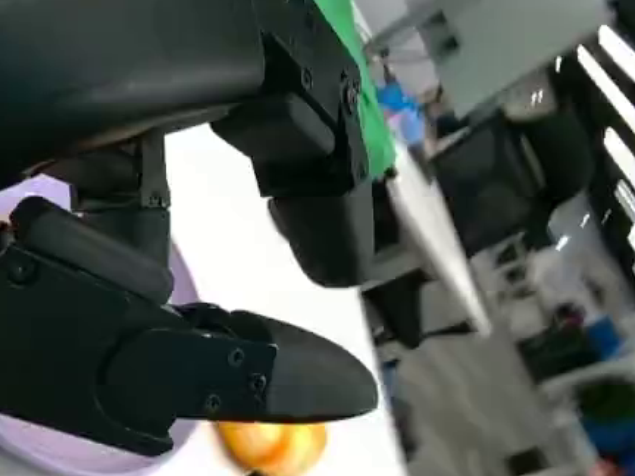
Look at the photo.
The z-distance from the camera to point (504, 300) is five hundred twenty-one centimetres.
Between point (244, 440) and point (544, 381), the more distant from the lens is point (544, 381).
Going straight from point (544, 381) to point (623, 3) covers three hundred one centimetres.
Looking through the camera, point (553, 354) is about four hundred ninety-five centimetres away.
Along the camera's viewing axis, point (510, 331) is five hundred fifteen centimetres out.
